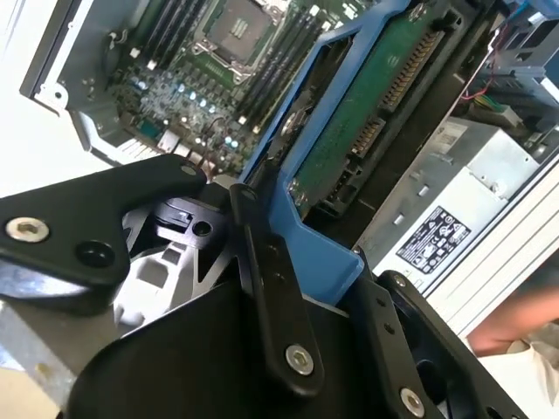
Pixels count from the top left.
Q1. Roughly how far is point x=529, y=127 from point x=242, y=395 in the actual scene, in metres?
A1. roughly 0.418 metres

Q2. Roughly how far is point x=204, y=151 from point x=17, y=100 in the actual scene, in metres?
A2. roughly 0.206 metres

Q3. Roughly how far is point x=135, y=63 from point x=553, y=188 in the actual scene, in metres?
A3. roughly 0.648 metres

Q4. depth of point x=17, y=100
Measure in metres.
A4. roughly 0.266 metres

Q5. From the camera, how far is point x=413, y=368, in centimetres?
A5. roughly 8.2 centimetres

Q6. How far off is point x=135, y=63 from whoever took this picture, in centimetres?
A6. roughly 39.9 centimetres

